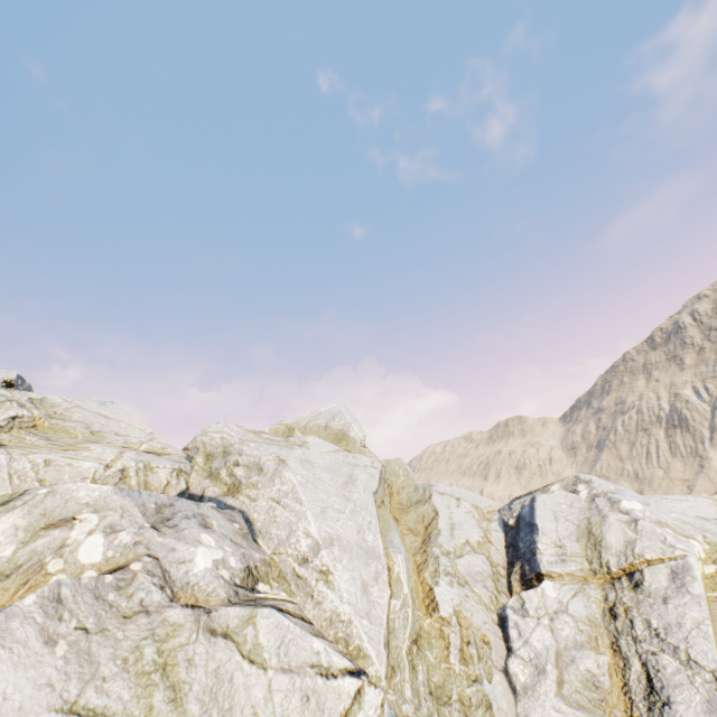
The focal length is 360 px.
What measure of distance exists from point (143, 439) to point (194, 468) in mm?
2581

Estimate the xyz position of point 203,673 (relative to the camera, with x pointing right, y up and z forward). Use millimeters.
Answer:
(-2764, -5618, 6387)

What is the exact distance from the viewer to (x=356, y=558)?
928cm

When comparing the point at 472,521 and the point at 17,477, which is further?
the point at 472,521

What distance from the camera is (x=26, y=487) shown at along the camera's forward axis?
9.04m

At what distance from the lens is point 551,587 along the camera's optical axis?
32.3ft

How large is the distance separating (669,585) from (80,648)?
12.4m

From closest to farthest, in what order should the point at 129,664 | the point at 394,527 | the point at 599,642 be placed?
the point at 129,664, the point at 599,642, the point at 394,527

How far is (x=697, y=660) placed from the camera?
7.21 metres

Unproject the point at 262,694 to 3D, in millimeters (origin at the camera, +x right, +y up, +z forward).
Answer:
(-1713, -6000, 6410)

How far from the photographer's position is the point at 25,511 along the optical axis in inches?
305

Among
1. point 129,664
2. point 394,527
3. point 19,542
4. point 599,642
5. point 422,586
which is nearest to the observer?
point 129,664

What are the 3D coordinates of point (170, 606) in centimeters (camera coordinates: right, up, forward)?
(-367, -485, 700)

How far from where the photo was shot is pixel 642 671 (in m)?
7.60

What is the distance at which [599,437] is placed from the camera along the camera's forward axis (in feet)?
252

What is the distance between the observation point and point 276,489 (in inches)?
425

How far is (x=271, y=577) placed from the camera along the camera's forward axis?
880cm

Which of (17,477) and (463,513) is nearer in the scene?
(17,477)

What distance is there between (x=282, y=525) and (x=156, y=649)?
375cm

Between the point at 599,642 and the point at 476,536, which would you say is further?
the point at 476,536

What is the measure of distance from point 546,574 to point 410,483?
998cm

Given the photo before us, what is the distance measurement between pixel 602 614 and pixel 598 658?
1.08 meters

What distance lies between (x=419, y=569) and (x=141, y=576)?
7390 mm
